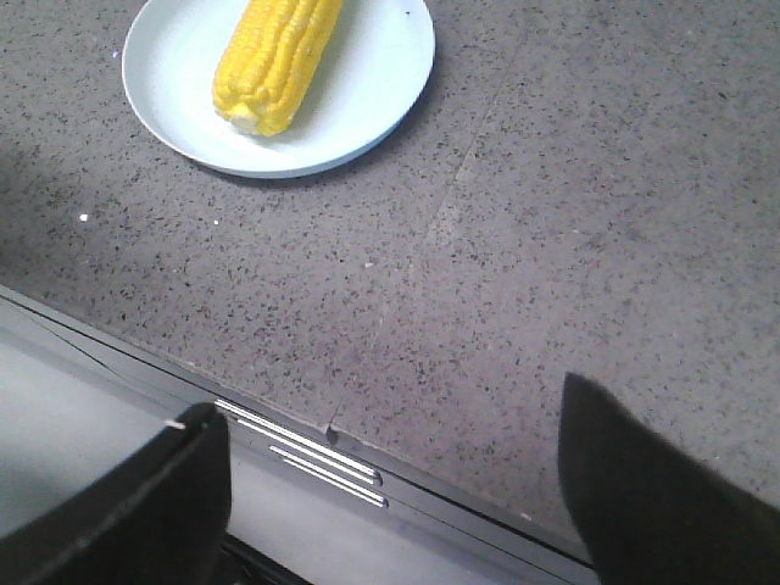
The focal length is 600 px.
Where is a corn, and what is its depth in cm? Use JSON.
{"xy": [274, 51], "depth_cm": 31.6}
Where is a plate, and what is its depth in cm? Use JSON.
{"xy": [369, 79], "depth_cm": 36.7}
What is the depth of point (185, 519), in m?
0.095
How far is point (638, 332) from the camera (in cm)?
29.6
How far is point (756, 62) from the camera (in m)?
0.368
